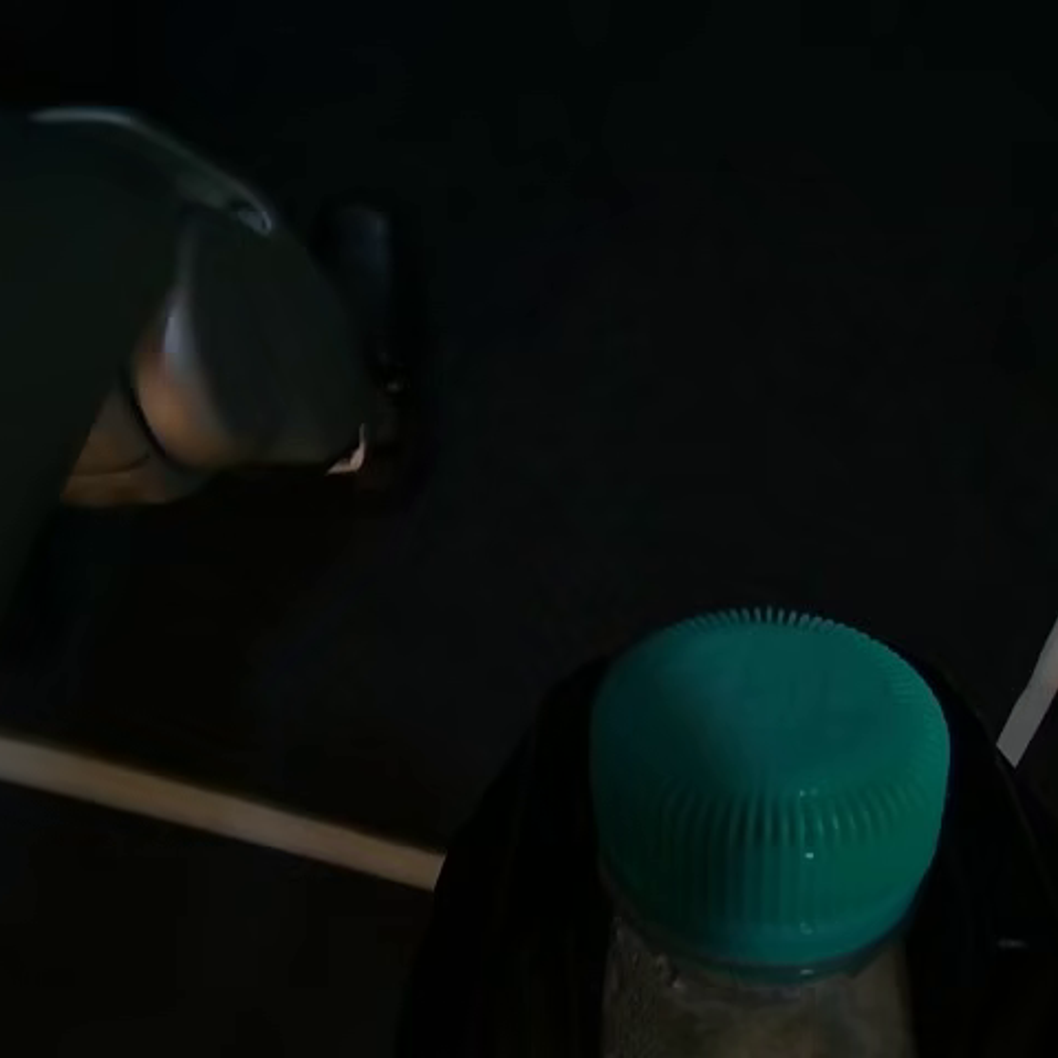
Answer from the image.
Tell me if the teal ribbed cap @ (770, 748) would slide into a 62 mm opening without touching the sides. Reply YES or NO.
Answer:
YES.
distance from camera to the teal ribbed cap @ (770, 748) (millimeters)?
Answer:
67 mm.
